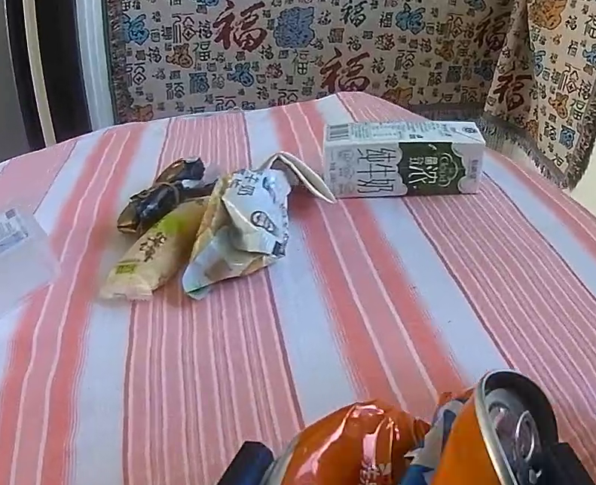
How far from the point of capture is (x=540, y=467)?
8.3 cm

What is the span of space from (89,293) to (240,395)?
13.0 centimetres

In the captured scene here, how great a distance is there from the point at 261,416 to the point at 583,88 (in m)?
0.972

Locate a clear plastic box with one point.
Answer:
(8, 262)

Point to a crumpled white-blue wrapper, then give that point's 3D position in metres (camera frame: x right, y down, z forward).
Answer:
[248, 224], at (-0.027, -0.010, 0.248)

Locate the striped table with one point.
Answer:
[37, 405]

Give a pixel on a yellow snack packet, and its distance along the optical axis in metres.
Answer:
(150,258), 0.259 metres

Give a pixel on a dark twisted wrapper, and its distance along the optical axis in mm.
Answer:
(165, 194), 299 mm

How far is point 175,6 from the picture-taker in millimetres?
903

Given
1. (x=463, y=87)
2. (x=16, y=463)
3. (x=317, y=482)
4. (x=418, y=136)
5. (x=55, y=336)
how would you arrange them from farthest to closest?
(x=463, y=87), (x=418, y=136), (x=55, y=336), (x=16, y=463), (x=317, y=482)

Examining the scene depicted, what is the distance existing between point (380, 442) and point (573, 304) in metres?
0.205

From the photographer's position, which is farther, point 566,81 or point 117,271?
point 566,81

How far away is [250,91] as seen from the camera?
105.0 centimetres

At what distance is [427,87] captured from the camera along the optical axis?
109.9cm

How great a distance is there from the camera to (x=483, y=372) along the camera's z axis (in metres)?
0.209

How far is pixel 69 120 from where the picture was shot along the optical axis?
3.088 feet

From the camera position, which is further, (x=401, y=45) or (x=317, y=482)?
(x=401, y=45)

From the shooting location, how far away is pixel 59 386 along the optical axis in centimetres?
21.3

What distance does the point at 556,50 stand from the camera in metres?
0.872

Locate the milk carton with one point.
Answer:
[404, 169]

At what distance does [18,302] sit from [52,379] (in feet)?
0.262

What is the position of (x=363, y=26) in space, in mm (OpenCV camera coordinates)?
(123, -498, 983)

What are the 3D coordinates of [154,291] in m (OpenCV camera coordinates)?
(-0.086, 0.026, 0.268)
